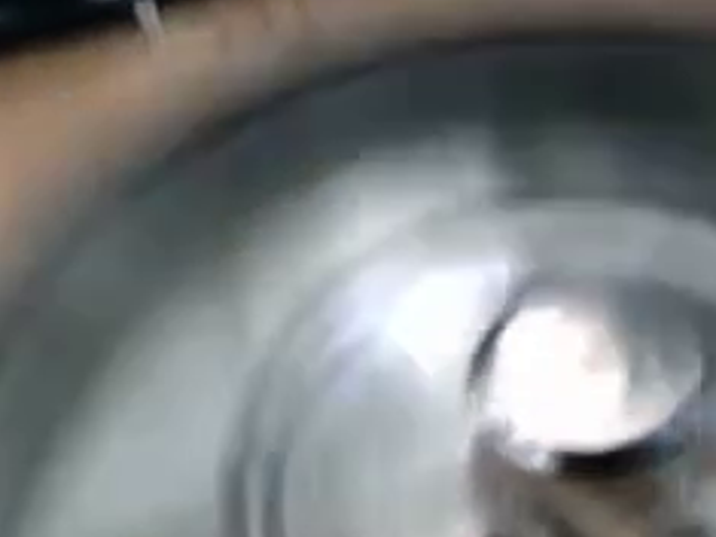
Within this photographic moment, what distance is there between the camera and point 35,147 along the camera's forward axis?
502mm

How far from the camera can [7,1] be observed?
57.4cm

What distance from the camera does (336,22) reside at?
55.5 centimetres

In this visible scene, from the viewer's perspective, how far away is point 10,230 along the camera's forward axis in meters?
0.455
